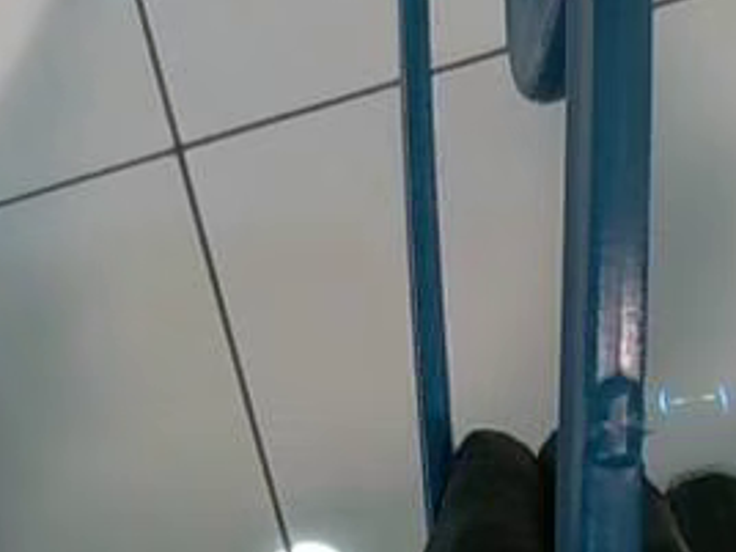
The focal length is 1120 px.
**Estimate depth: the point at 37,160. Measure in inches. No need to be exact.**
About 29 in from the camera.

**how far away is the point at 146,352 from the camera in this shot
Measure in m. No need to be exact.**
The depth is 0.71 m.

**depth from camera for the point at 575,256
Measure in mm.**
Close to 64 mm.

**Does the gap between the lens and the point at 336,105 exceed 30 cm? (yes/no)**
yes

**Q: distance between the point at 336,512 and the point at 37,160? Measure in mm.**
My estimate is 294 mm.

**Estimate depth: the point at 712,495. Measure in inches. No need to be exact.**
I'd say 24 in.

